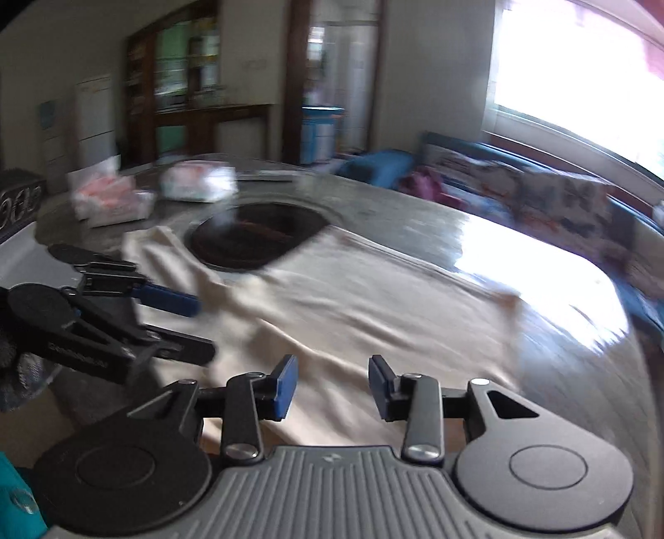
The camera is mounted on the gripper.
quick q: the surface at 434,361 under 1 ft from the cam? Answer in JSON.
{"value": true}

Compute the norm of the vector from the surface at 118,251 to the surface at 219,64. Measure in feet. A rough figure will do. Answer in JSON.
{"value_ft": 10}

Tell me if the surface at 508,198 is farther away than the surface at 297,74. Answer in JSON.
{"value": false}

